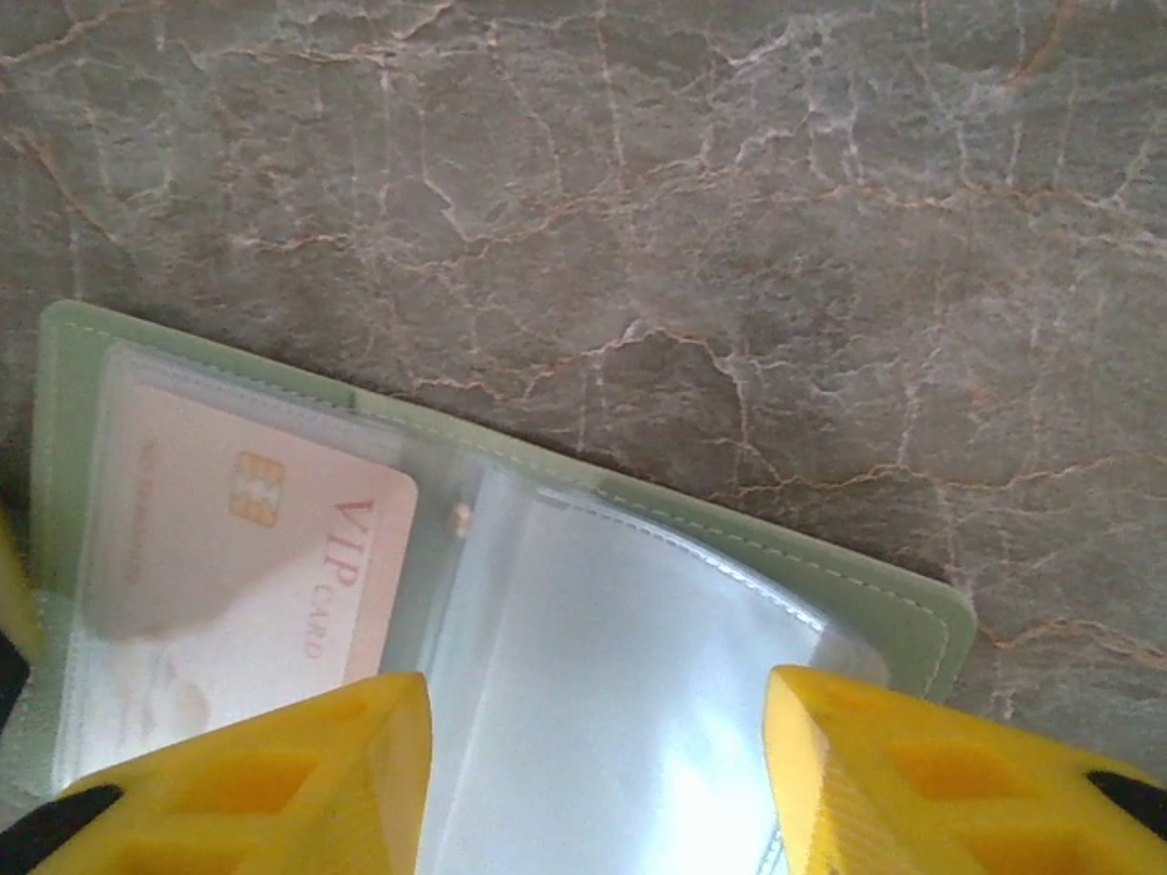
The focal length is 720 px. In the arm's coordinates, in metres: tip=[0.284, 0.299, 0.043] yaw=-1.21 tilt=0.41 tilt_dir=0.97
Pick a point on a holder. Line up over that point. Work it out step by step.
Holder: at (620, 675)
Going straight down, the gripper lands at: (626, 633)
Error right in the image ≈ -0.001 m
Error up in the image ≈ -0.008 m
Image right, in the arm's axes = (cos(yaw), sin(yaw)) = (cos(-1.21), sin(-1.21)) = (0.353, -0.936)
Image up, in the arm's axes = (-sin(yaw), cos(yaw)) = (0.936, 0.353)
Move = error right × image right + error up × image up = -0.001 × (0.353, -0.936) + (-0.008) × (0.936, 0.353) = (-0.008, -0.002) m
New position = tip + move = (0.284, 0.299) + (-0.008, -0.002) = (0.276, 0.297) m
Length of the move = √((-0.008)² + (-0.002)²) = 0.008 m
Lined up already (within 0.02 m)? 0.008 < 0.02, so yes
